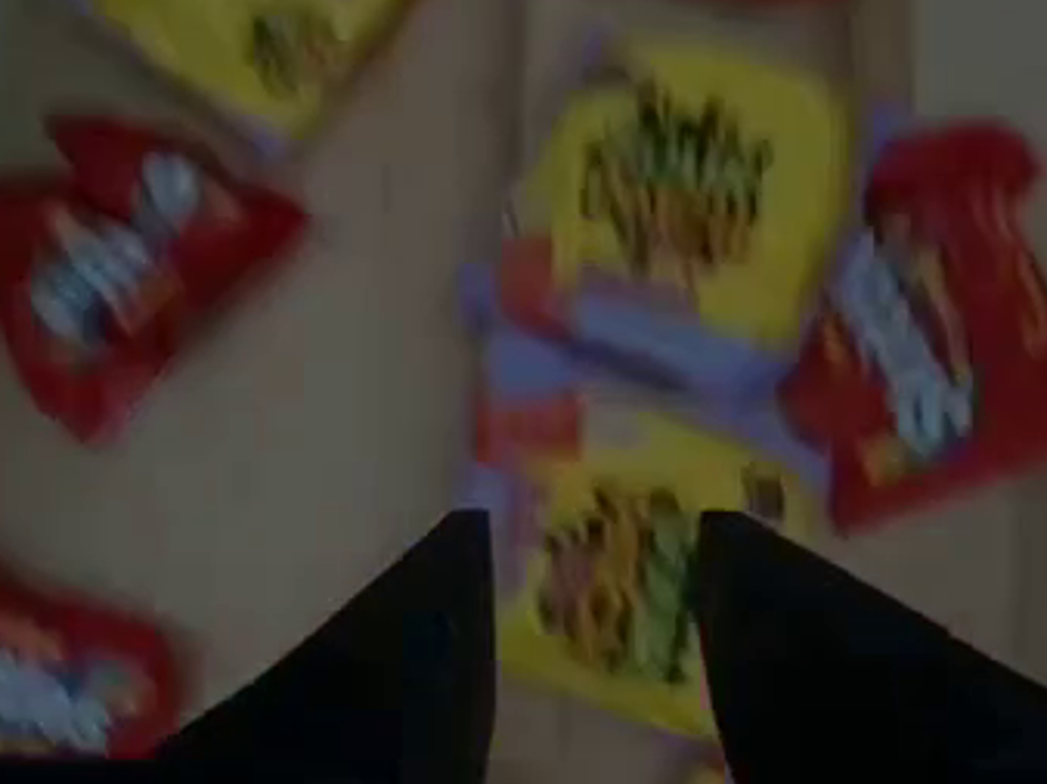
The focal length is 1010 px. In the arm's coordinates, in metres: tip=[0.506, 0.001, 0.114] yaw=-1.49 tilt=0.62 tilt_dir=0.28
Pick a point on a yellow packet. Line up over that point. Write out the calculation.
Yellow packet: pixel (593, 562)
Spot straight below the gripper: (631, 589)
Gap right in the image ≈ -0.009 m
Gap up in the image ≈ 0.006 m
Image right, in the arm's axes = (cos(yaw), sin(yaw)) = (cos(-1.49), sin(-1.49)) = (0.081, -0.997)
Image up, in the arm's axes = (-sin(yaw), cos(yaw)) = (0.997, 0.081)
Move = gap right · image right + gap up · image up = -0.009 · (0.081, -0.997) + 0.006 · (0.997, 0.081) = (0.005, 0.009) m
Target = tip + move = (0.506, 0.001) + (0.005, 0.009) = (0.511, 0.010) m
Length of the move = √(0.005² + 0.009²) = 0.010 m
Lined up to begin with (within 0.02 m)? 0.010 < 0.02, so yes
